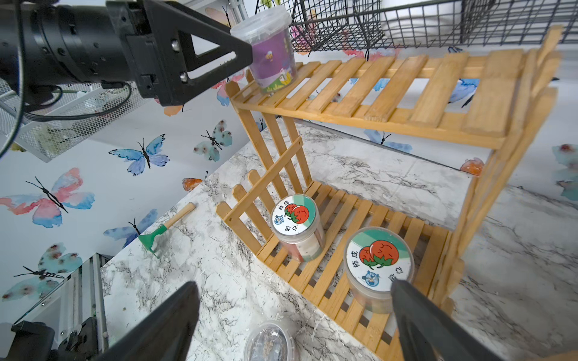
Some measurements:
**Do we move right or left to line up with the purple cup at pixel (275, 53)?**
left

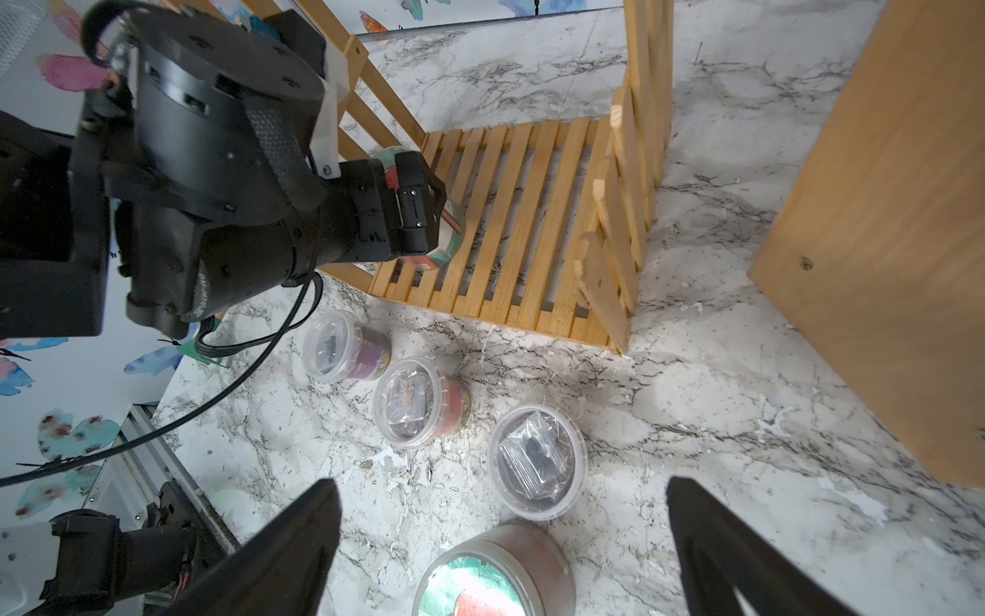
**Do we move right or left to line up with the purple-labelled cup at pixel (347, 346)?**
left

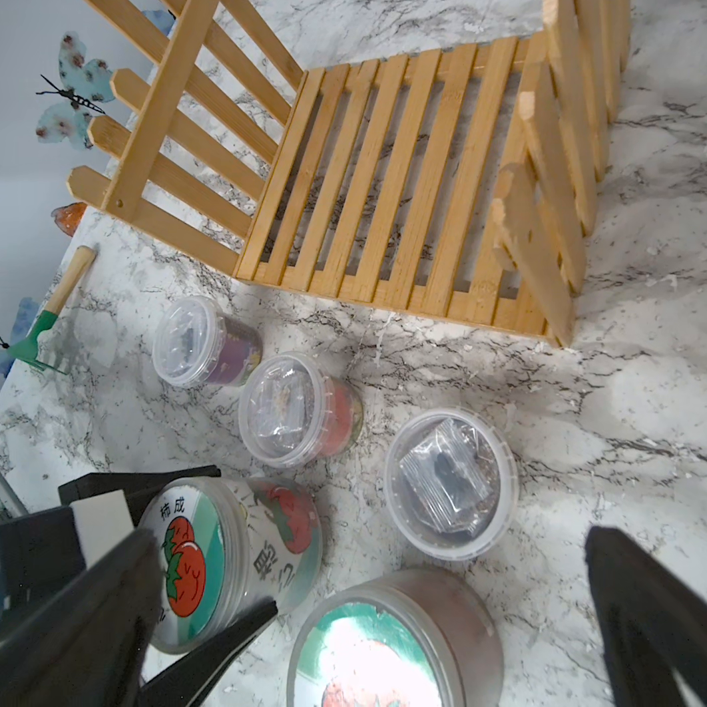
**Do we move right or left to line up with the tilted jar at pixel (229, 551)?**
left

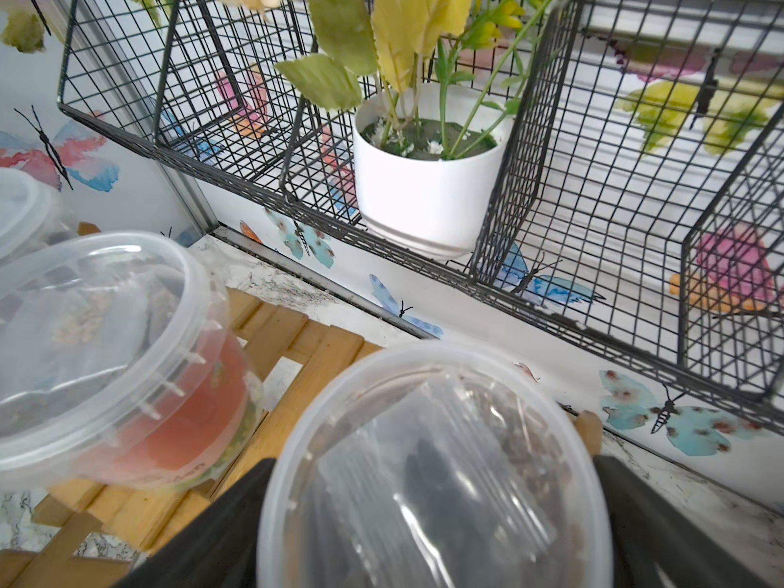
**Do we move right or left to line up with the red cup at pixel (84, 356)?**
left

